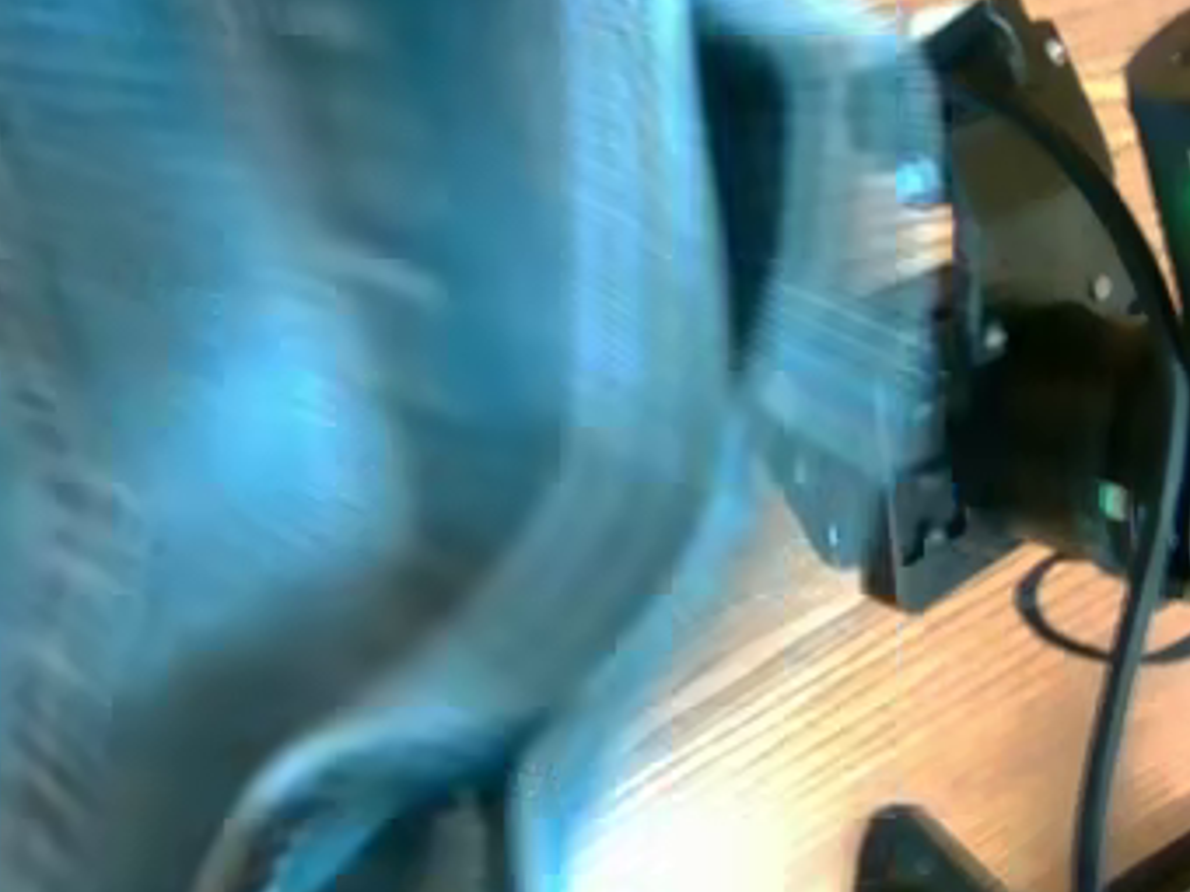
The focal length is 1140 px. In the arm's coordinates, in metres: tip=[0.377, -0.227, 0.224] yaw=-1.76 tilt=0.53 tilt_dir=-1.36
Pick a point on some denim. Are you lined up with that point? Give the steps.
Denim: at (201, 281)
Spot straight below the gripper: (253, 376)
Offset right in the picture ≈ -0.010 m
Offset up in the picture ≈ 0.024 m
Picture right, in the arm's axes = (cos(yaw), sin(yaw)) = (cos(-1.76), sin(-1.76)) = (-0.188, -0.982)
Picture up, in the arm's axes = (-sin(yaw), cos(yaw)) = (0.982, -0.188)
Move = offset right · picture right + offset up · picture up = -0.010 · (-0.188, -0.982) + 0.024 · (0.982, -0.188) = (0.025, 0.005) m
New position = tip + move = (0.377, -0.227) + (0.025, 0.005) = (0.402, -0.222) m
Length of the move = √(0.025² + 0.005²) = 0.025 m
Lined up (within 0.02 m)? 0.025 ≥ 0.02, so no
